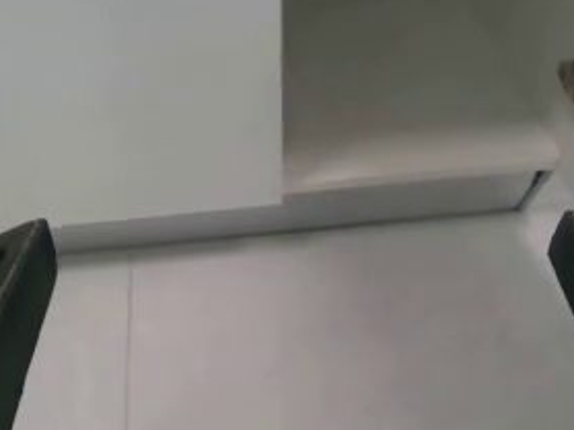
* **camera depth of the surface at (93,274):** 912mm.
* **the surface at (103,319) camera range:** 860mm.
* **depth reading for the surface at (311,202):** 938mm.
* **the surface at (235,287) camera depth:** 904mm.
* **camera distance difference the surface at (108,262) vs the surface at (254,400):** 139mm.
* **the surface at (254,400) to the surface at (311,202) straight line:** 292mm.
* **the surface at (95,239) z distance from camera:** 922mm.
